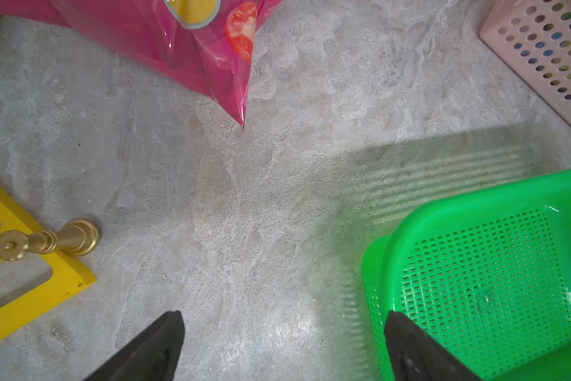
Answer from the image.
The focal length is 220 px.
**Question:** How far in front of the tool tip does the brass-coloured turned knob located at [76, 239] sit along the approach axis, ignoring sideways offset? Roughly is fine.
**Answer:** 0.08 m

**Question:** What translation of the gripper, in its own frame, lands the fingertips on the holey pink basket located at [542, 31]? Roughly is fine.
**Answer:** Right by 0.32 m, then up by 0.13 m, then forward by 0.27 m

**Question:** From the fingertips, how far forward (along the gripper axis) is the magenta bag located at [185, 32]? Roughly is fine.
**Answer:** 0.12 m

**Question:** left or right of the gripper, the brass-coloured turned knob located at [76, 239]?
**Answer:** Left

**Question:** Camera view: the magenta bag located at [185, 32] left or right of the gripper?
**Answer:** Left

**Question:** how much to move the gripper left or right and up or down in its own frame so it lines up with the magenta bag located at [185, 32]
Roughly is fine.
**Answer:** Left by 0.07 m, then up by 0.11 m

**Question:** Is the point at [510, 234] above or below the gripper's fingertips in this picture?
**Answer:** Above

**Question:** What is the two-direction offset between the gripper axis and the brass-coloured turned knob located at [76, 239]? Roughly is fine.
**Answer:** Left by 0.17 m, then down by 0.03 m

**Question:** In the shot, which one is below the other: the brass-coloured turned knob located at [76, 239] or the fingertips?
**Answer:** The fingertips

